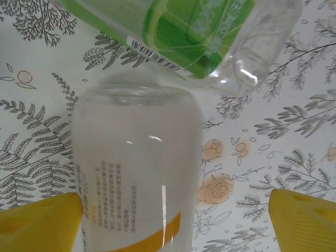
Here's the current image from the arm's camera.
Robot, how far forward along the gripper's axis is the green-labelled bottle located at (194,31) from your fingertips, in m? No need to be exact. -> 0.02 meters
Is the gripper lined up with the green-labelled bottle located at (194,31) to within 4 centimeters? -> no
